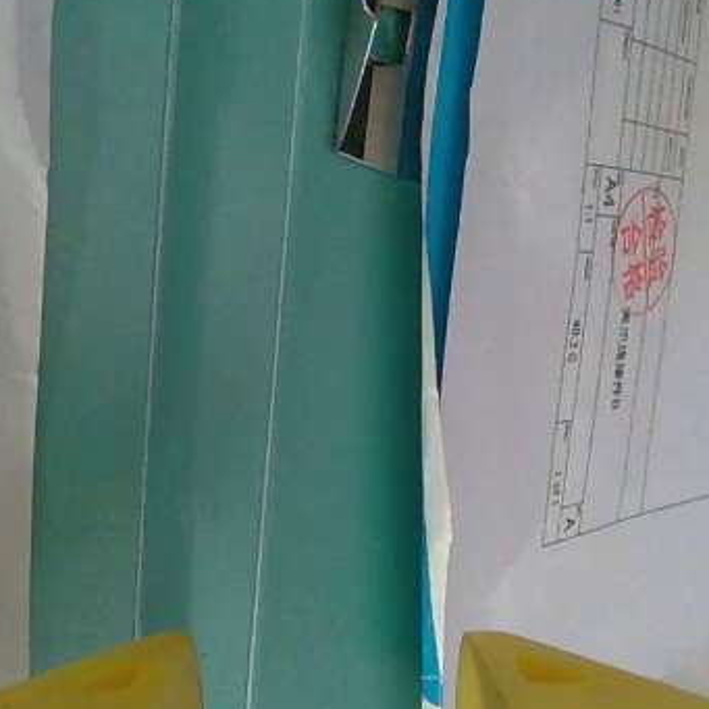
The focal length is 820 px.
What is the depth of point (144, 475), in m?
0.12
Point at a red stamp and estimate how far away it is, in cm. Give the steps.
Location: (643, 229)
Endpoints: (643, 188), (643, 312)
Size in the image = 312 − 188 = 124 px
True size ≈ 2.6 cm
Depth = focal length × true size ÷ size in the image = 820 × 2.6 ÷ 124 = 17.2 cm
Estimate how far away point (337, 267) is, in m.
0.13
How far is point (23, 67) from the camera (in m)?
0.10
